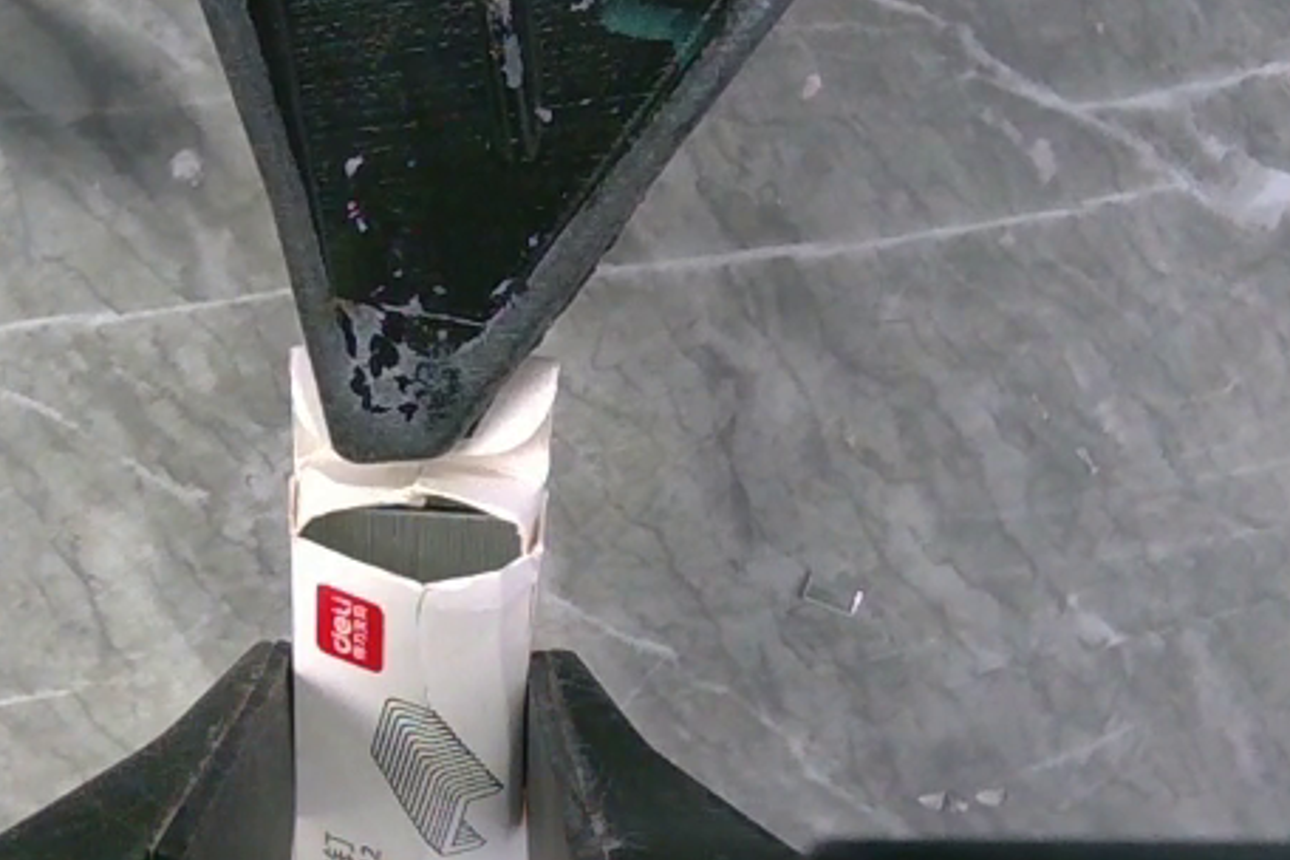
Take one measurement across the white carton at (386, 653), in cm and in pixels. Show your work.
Real span ≈ 2.5 cm
Opposite edges: (296, 649), (527, 660)
Span in pixels = √((527 - 296)² + (660 - 649)²) = 231 px
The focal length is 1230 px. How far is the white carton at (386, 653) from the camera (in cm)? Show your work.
Distance = focal length × real span / span in pixels = 1230 × 2.5 / 231 = 13.3 cm
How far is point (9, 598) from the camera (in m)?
0.254
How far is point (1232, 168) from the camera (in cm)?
27.1
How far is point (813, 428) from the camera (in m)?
0.268
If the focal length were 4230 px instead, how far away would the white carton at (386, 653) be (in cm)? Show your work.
Distance = focal length × real span / span in pixels = 4230 × 2.5 / 231 = 45.8 cm
